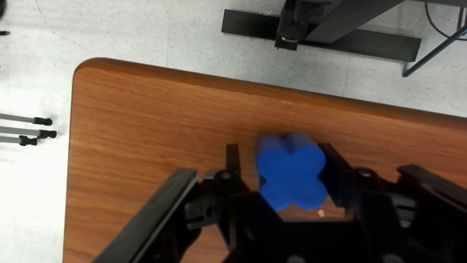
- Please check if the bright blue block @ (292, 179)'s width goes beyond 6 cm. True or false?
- false
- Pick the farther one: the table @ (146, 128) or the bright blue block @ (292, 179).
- the table
